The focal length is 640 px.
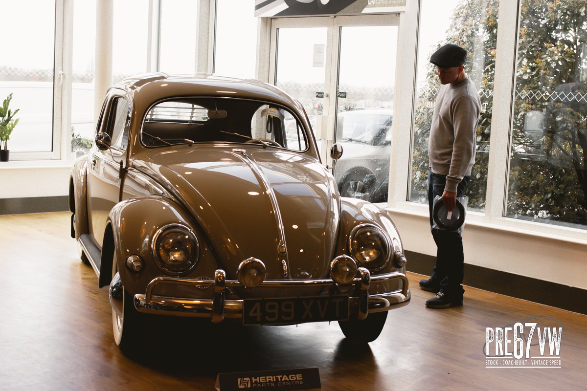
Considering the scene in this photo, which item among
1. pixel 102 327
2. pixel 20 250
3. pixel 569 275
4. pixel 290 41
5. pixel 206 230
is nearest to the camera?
pixel 206 230

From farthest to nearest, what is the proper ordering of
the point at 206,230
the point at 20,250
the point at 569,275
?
the point at 20,250, the point at 569,275, the point at 206,230

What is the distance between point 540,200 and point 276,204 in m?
3.02

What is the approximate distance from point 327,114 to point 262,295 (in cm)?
470

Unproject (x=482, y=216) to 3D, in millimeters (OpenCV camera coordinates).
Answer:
(1703, 192, 5793)

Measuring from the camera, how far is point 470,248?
5625 millimetres

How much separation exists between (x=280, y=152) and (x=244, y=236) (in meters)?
1.13

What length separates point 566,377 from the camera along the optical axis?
3.51 m

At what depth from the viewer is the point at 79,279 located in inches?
199

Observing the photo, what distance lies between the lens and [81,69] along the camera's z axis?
8.95 meters

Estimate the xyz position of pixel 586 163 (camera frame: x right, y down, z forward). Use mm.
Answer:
(2338, -255, 5113)

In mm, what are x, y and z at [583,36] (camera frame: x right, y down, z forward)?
(2318, -1271, 5121)

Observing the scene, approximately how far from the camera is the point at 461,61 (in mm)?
4715

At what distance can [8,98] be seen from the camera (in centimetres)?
816

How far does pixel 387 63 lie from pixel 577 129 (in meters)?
2.34

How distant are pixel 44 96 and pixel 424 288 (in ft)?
19.5

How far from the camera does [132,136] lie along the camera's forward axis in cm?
408

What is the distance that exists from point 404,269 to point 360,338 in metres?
0.64

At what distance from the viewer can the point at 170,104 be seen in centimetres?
443

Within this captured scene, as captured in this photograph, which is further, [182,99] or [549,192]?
[549,192]

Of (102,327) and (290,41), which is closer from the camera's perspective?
(102,327)

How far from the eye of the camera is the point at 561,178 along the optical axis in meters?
5.29

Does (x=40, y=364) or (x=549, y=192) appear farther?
(x=549, y=192)
